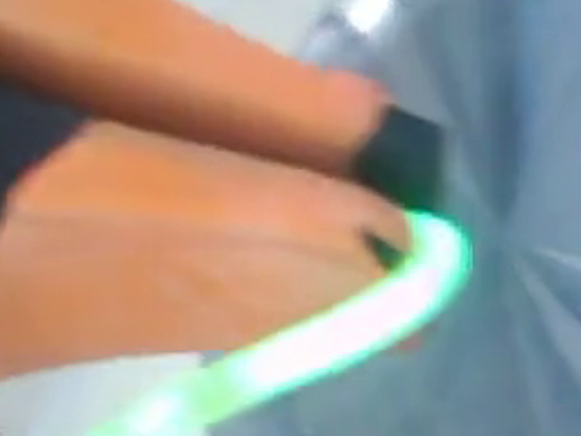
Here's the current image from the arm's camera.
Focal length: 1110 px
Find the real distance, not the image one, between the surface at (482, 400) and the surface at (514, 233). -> 5.4 cm
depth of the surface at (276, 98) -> 14.2 cm
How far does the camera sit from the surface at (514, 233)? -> 35.4 cm
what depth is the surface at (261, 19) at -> 53.2 cm
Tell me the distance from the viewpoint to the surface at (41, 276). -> 13.9 cm
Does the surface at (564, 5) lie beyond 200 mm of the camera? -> Yep
